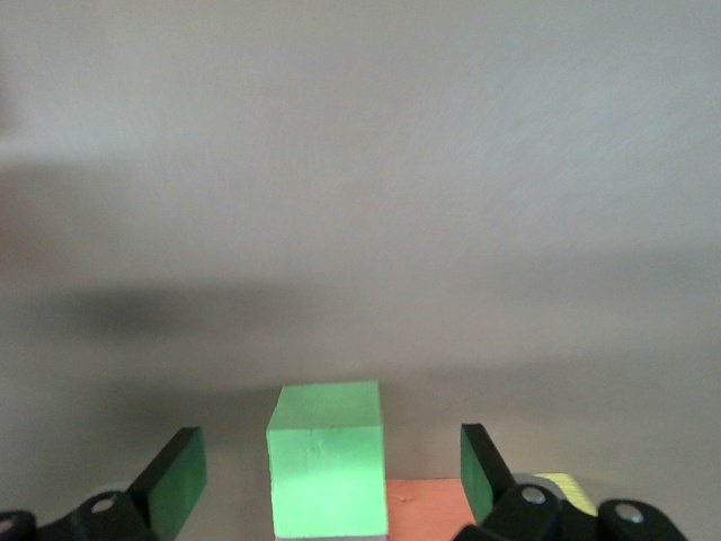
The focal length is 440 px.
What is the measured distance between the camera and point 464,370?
269 mm

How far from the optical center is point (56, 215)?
26.2 centimetres

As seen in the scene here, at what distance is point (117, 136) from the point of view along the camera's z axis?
25.6 cm

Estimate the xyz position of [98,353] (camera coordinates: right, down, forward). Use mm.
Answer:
(-167, 51, 272)

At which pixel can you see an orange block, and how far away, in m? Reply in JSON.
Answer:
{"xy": [428, 510], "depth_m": 0.251}

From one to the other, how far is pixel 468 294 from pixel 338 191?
0.326ft

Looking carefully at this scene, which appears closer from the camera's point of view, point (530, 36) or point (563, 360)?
point (530, 36)

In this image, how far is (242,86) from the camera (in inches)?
9.85

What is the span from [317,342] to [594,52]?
233mm

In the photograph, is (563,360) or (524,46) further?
(563,360)

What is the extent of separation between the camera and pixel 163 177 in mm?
258

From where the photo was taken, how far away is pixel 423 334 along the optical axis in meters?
0.267

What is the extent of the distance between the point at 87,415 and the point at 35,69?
0.212 m

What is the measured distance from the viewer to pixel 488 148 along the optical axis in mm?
252

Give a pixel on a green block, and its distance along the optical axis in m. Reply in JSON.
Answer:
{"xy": [327, 458], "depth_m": 0.211}

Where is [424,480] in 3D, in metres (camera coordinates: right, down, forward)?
(0.039, 0.132, 0.276)

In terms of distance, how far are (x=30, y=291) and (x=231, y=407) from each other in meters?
0.144

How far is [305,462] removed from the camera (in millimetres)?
211
